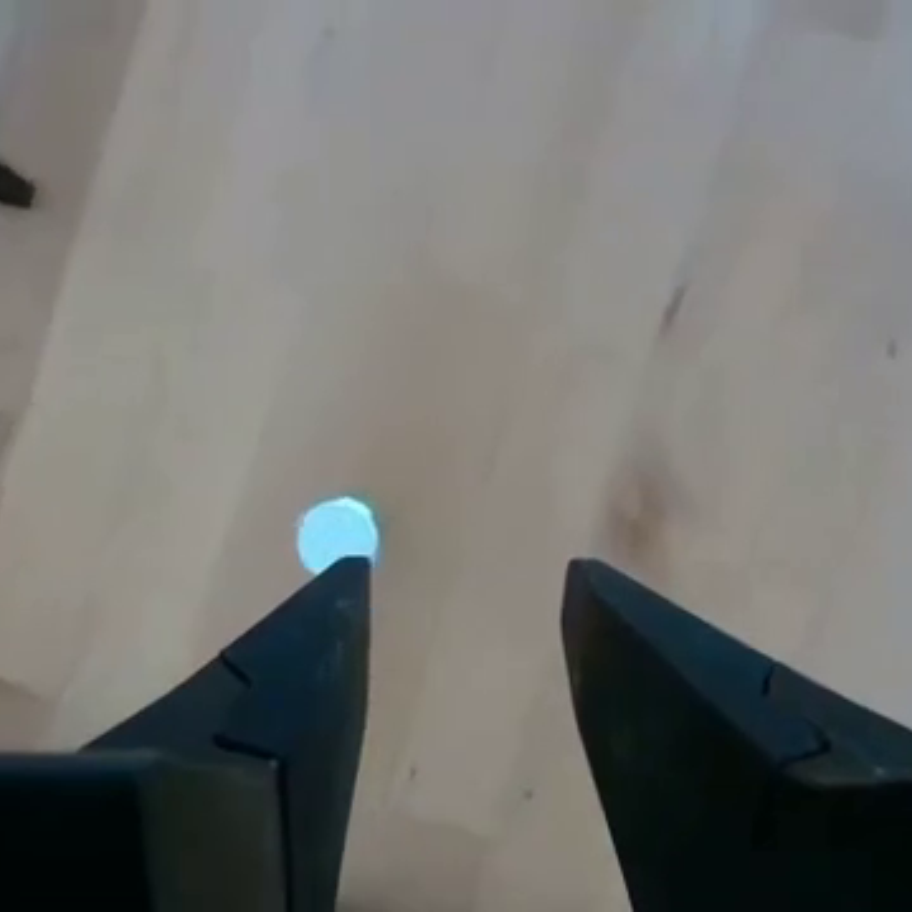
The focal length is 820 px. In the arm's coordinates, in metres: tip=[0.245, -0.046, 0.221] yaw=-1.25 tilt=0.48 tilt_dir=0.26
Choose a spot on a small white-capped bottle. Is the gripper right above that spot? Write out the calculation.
Small white-capped bottle: pixel (338, 535)
Where the gripper would land: (401, 583)
Gap right in the image ≈ -0.024 m
Gap up in the image ≈ 0.016 m
Image right, in the arm's axes = (cos(yaw), sin(yaw)) = (cos(-1.25), sin(-1.25)) = (0.315, -0.949)
Image up, in the arm's axes = (-sin(yaw), cos(yaw)) = (0.949, 0.315)
Move = gap right × image right + gap up × image up = -0.024 × (0.315, -0.949) + 0.016 × (0.949, 0.315) = (0.008, 0.028) m
New position = tip + move = (0.245, -0.046) + (0.008, 0.028) = (0.253, -0.018) m
Distance to move = √(0.008² + 0.028²) = 0.029 m
Lined up (within 0.02 m)? 0.029 ≥ 0.02, so no
